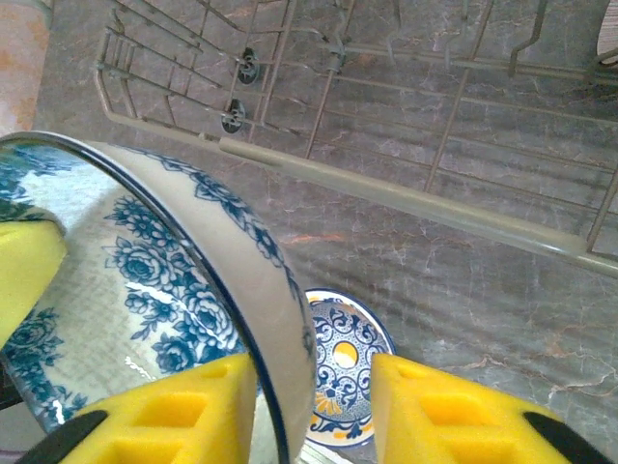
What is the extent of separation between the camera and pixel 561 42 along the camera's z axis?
27.4 cm

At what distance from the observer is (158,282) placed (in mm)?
141

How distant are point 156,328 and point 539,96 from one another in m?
0.300

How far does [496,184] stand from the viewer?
0.950ft

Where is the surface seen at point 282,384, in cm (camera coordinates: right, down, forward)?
(-0.6, 3.2, 7.8)

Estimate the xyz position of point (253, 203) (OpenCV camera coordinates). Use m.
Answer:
(-0.062, -0.027, 0.398)

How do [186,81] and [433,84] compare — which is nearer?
[433,84]

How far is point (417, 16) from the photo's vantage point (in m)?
0.323

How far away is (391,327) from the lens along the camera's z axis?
327 millimetres

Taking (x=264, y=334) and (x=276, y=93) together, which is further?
(x=276, y=93)

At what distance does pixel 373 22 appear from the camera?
1.122 ft

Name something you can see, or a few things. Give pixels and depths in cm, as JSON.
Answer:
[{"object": "bowl", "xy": [165, 280], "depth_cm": 14.0}]

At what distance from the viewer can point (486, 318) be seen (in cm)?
29.3

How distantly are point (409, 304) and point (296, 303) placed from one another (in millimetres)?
252

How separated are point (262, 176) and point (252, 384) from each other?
1.072ft

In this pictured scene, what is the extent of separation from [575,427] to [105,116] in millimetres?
610

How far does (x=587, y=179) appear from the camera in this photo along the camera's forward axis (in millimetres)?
265

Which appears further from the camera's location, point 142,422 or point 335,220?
point 335,220
